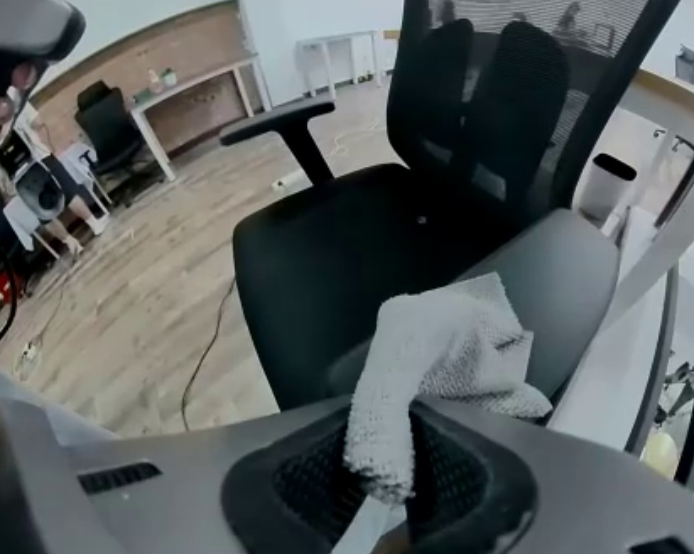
The point at (451, 103) appears at a camera distance of 35.4 centimeters.
The point at (583, 98) appears at a camera distance of 17.5 centimeters.
The point at (291, 211) appears at a camera distance of 53.0 centimeters.
The point at (470, 36) appears at a camera distance of 26.7 centimeters.
The point at (417, 137) appears at a camera distance of 46.4 centimeters.
The point at (353, 31) appears at a camera distance of 250.1 centimeters.
From the viewpoint of this photo, the point at (171, 352) is 93.1 centimeters away.
The Euclidean distance from the point at (353, 31) to the point at (417, 137) measures 349.9 centimeters.
